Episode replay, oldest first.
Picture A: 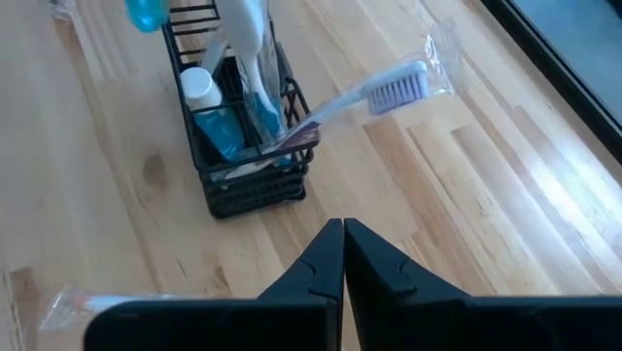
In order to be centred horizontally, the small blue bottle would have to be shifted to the right.
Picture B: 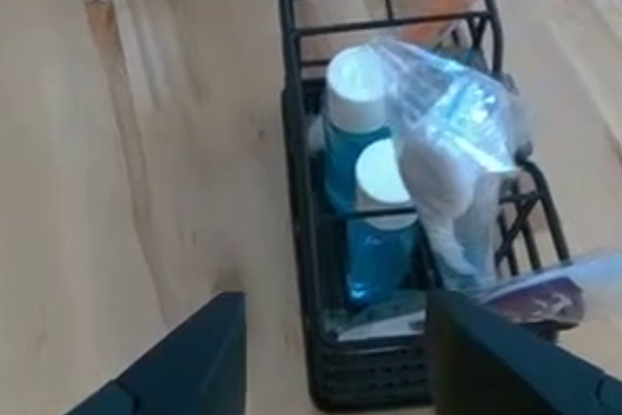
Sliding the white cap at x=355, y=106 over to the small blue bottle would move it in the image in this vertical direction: down.
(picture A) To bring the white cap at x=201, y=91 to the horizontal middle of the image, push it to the right.
